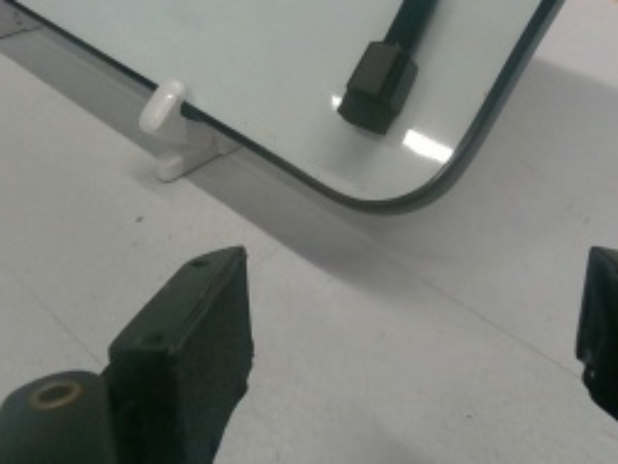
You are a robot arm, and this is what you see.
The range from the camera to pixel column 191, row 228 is 0.209 m.
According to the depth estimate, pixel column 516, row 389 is 0.154 m from the camera.
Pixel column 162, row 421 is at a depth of 0.070 m.
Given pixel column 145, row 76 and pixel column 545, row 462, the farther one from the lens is pixel column 145, row 76.
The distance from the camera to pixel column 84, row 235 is 0.209 m.
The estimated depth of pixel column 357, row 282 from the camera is 0.187 m.
